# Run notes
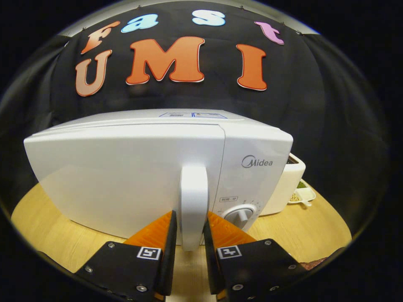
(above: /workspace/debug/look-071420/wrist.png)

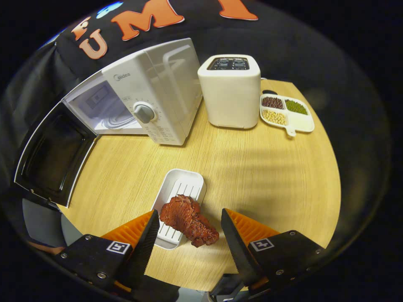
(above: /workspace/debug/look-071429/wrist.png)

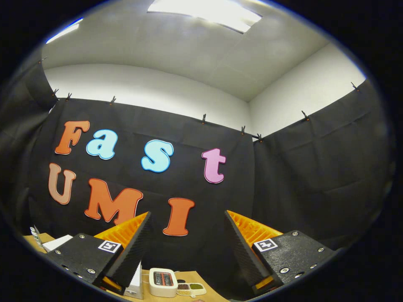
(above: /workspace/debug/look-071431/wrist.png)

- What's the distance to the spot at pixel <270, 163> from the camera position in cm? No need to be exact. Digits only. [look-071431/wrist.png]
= 98
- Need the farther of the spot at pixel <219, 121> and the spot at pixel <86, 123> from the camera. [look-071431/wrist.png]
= spot at pixel <219, 121>
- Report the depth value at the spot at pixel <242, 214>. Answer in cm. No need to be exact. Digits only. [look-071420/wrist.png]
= 13
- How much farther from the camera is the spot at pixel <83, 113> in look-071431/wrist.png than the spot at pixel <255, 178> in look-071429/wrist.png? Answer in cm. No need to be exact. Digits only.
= 51
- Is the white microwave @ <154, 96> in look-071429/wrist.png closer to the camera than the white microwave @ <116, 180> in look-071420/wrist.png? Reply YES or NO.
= NO
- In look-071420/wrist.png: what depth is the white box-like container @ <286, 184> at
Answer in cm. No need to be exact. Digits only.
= 24
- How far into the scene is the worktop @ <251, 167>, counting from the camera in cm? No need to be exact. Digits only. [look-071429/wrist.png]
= 27
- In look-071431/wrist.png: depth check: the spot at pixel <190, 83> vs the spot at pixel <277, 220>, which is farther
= spot at pixel <190, 83>
